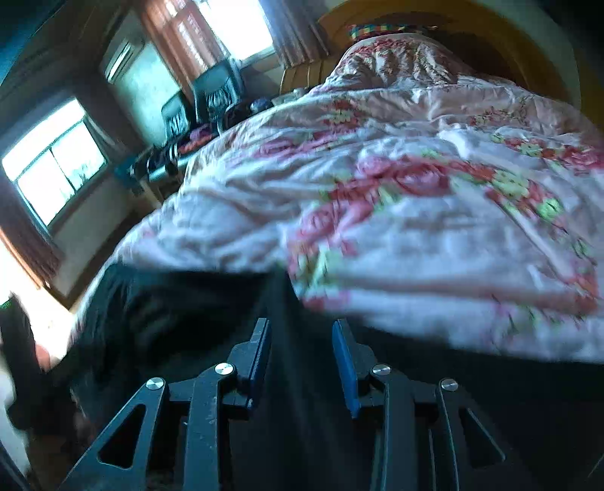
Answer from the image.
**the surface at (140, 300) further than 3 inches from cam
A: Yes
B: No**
A

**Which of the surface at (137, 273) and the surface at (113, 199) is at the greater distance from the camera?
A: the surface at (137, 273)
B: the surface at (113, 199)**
B

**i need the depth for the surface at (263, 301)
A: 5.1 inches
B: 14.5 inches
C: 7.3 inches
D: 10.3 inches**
C

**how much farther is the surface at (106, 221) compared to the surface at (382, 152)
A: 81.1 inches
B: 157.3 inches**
A

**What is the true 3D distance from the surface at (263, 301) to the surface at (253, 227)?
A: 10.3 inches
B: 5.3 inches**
B

